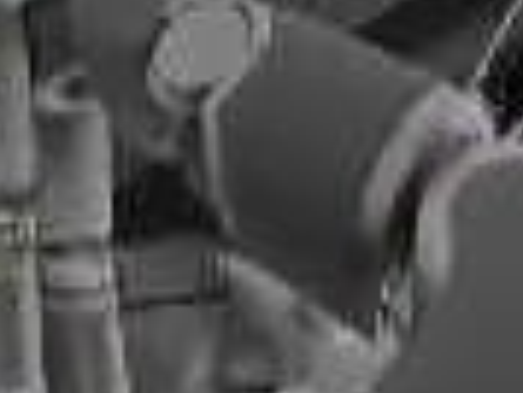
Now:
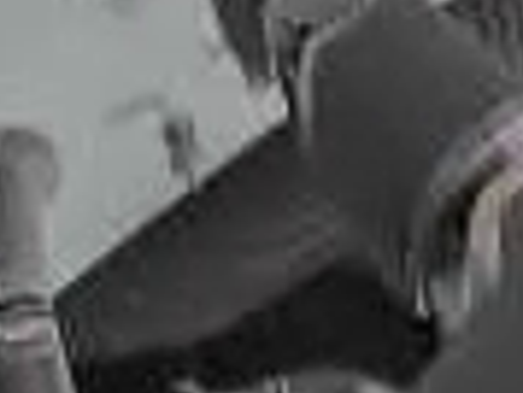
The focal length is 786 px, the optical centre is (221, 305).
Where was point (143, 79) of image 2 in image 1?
out of view
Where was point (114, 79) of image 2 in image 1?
out of view
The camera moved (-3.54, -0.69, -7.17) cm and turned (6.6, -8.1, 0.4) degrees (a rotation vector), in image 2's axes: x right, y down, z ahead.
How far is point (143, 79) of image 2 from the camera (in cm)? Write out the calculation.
In image 1: out of view, so can't triangulate
Depth ≈ 27.6 cm
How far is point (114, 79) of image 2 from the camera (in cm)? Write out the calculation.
In image 1: out of view, so can't triangulate
Depth ≈ 26.6 cm
